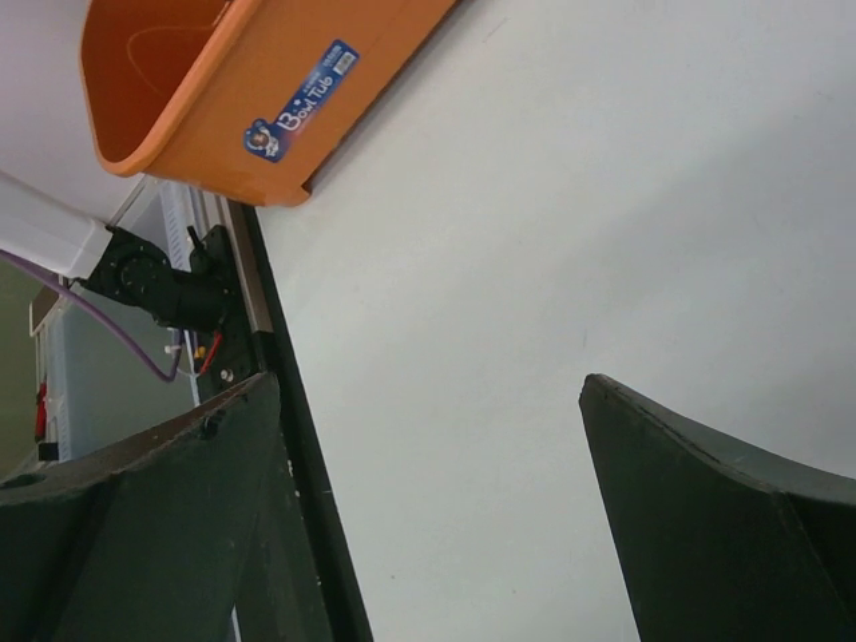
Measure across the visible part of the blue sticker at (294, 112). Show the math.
Physical size ~ 12.3 cm
Edge pixels: (254, 154), (355, 51)
Apparent size = sqrt((355 - 254)**2 + (154 - 51)**2) = 144 px
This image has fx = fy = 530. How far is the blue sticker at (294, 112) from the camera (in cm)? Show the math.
Depth = focal length * physical size / apparent size = 530 * 12.3 / 144 = 45.3 cm
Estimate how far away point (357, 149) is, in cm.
49.6
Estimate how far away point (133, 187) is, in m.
0.79
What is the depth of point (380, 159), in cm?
47.6
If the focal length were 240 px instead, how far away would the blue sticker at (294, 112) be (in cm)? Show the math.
Depth = focal length * physical size / apparent size = 240 * 12.3 / 144 = 20.5 cm
